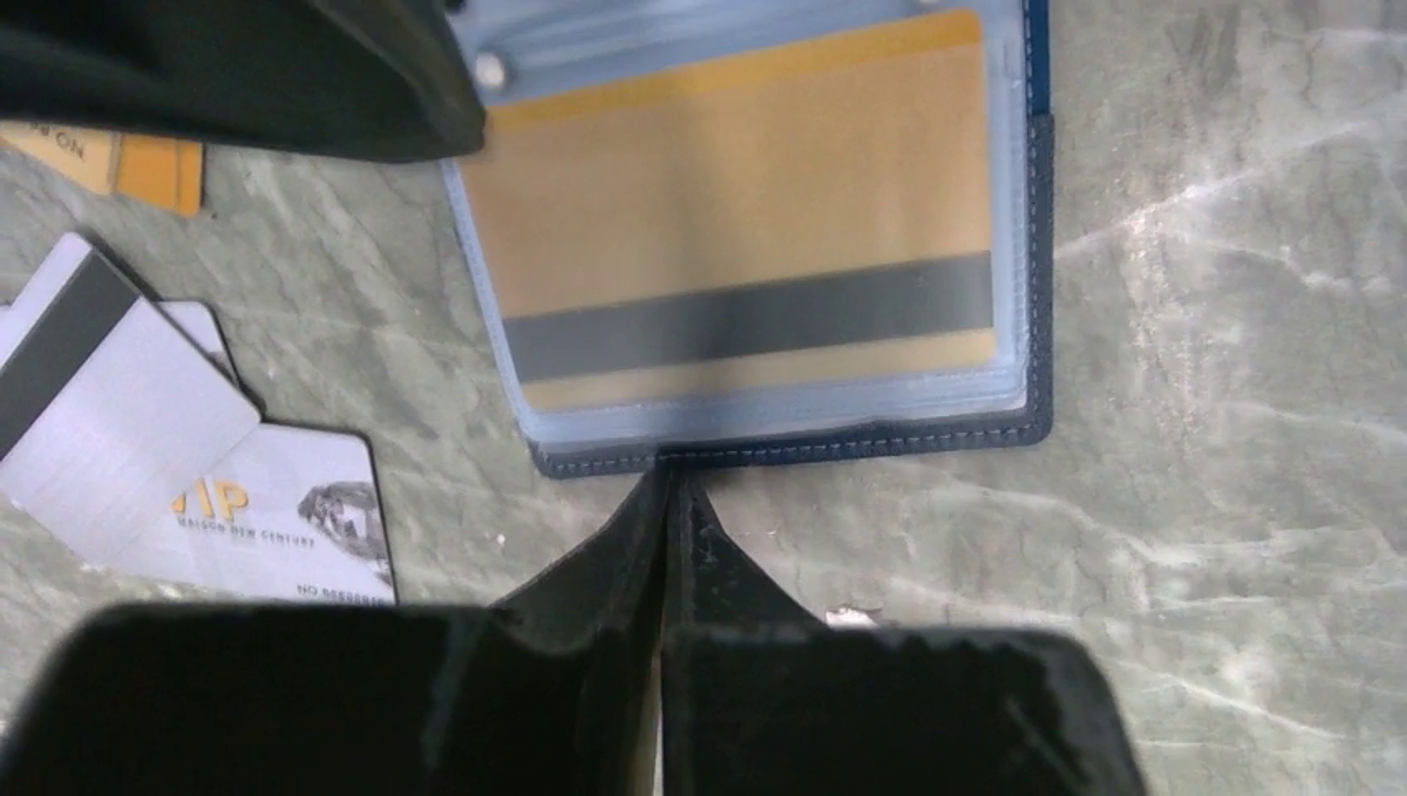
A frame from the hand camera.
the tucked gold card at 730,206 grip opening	5.5 centimeters.
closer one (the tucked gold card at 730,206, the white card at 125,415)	The tucked gold card.
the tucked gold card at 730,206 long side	8.5 centimeters.
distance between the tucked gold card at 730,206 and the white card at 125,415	15.7 centimeters.
